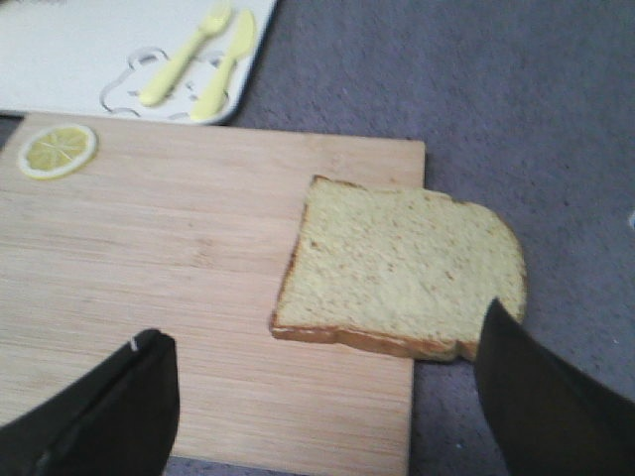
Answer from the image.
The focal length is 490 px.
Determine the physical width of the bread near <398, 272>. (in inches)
approximately 5.5 in
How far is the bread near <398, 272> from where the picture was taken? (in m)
approximately 0.296 m
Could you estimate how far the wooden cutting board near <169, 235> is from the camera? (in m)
approximately 0.337 m
